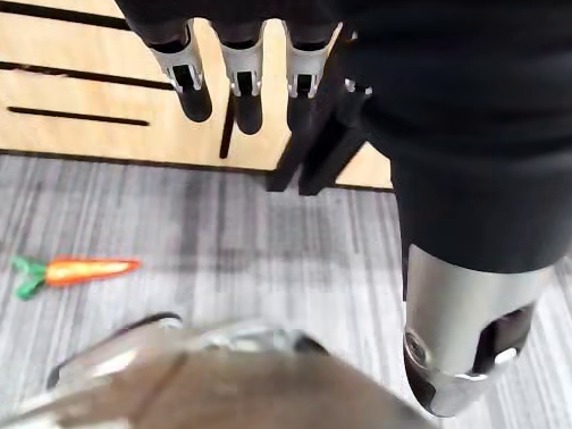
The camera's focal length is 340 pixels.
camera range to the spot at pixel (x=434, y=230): 78 millimeters.
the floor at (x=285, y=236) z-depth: 713 millimeters.
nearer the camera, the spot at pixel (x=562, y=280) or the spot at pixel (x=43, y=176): The spot at pixel (x=43, y=176).
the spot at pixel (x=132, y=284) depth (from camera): 604 millimeters.
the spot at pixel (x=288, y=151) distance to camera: 621 millimeters.
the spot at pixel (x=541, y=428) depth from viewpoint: 680 millimeters.
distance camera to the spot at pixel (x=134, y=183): 681 millimeters.
